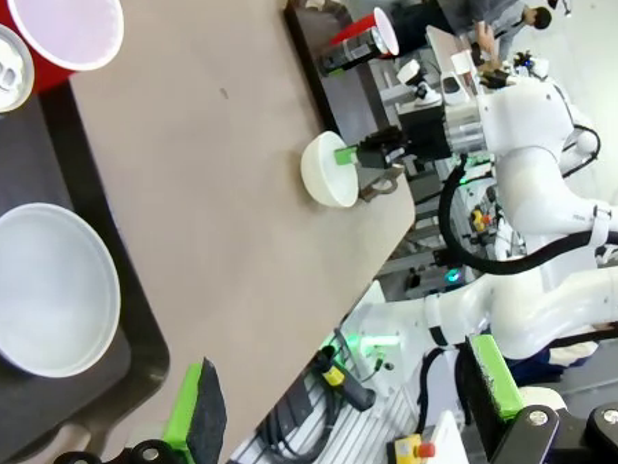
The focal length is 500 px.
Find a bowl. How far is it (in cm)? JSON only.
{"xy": [332, 182], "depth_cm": 74.9}
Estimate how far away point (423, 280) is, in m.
2.529
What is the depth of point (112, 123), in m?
0.459
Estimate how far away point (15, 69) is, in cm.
22.3
